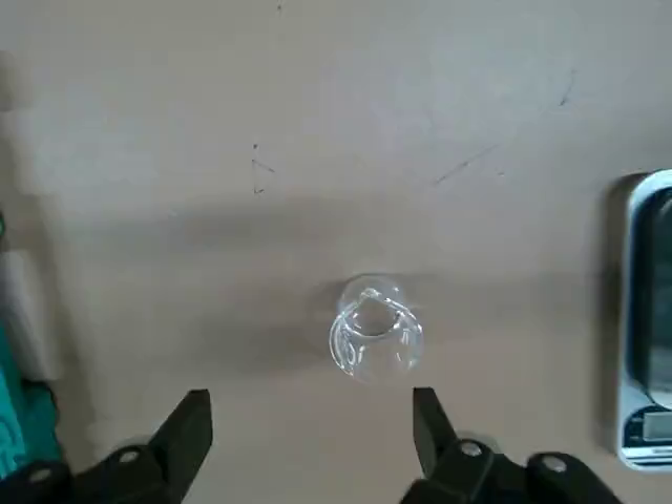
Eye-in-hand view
[request] How far is the scale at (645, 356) beyond where the jaws currently end, along the gripper axis? A rough figure will do.
[reply] ~9 cm
[request] What's the sideways correction so the jaws line up with the scale? A rough figure will do.
[reply] right 20 cm
